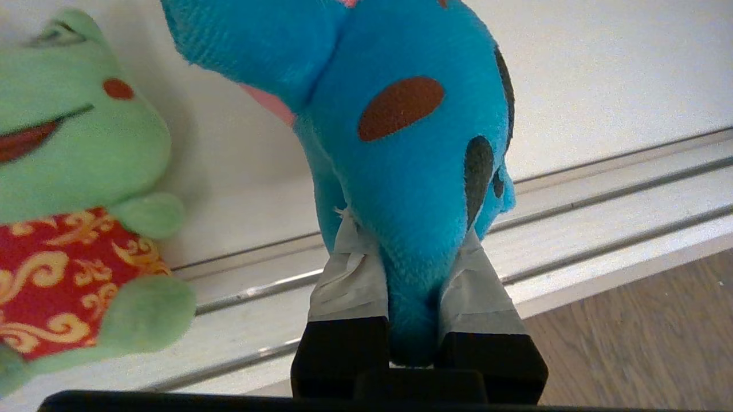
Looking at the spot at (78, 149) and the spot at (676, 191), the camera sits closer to the spot at (78, 149).
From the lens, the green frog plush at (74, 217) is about 7.2 in away.
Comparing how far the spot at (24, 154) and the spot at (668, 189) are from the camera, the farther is the spot at (668, 189).
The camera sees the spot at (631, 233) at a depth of 12.8 in.
